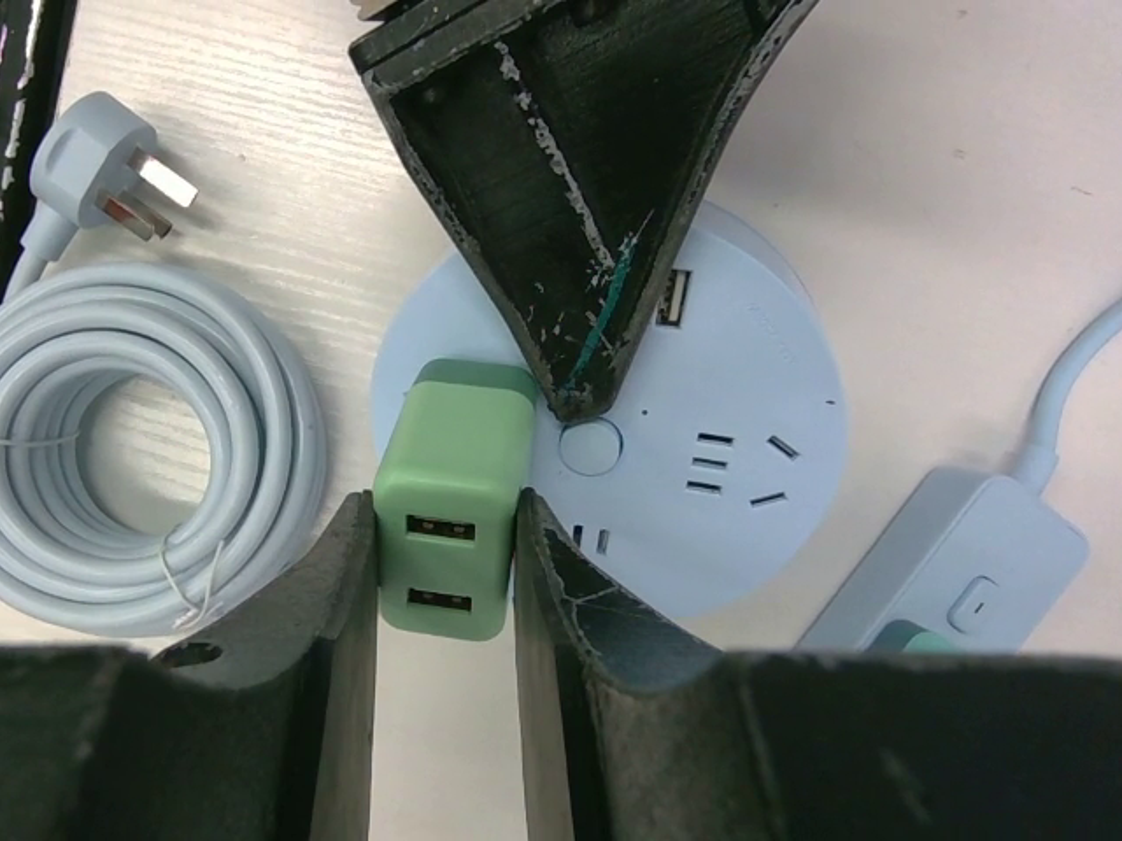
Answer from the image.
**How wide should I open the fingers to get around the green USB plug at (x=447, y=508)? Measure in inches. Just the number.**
1.0

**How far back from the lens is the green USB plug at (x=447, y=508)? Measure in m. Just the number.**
0.131

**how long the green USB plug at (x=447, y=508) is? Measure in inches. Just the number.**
2.2

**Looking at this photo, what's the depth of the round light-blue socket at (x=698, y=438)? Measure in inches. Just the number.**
6.7

